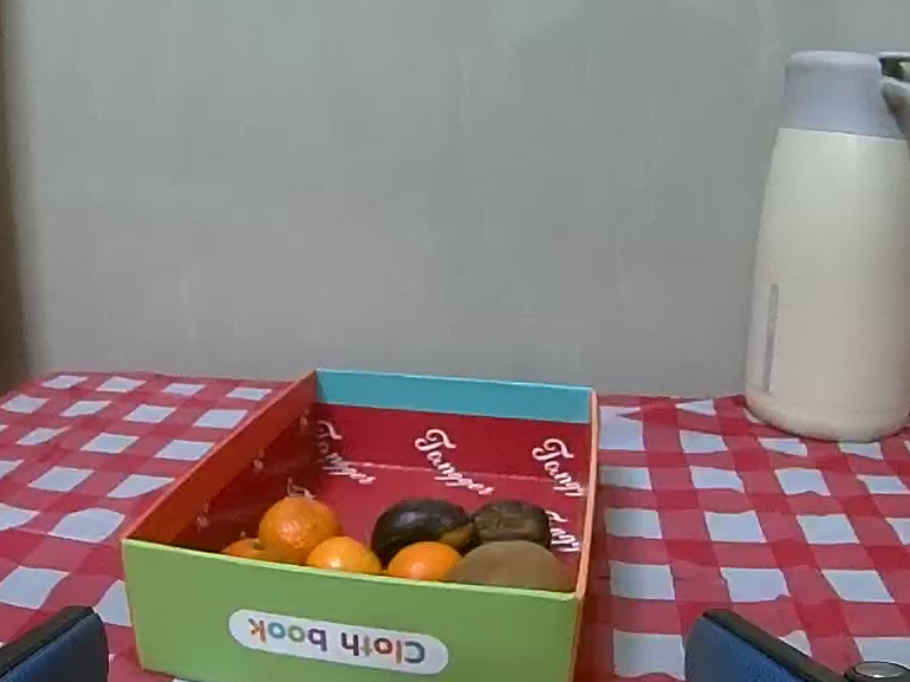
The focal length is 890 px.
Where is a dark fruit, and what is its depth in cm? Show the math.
Pixel: (416, 521)
Edge pixels: (371, 536), (468, 518)
Size in the image = √((468 − 371)² + (536 − 518)²) = 99 px
Physical size ≈ 4.3 cm
Depth = focal length × physical size / size in the image = 890 × 4.3 / 99 = 38.7 cm
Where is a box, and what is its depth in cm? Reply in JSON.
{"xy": [364, 441], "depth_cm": 52.6}
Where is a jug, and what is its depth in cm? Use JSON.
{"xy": [837, 313], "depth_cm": 53.4}
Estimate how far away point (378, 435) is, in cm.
52.3
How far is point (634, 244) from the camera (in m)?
0.68
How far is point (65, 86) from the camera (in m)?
0.72
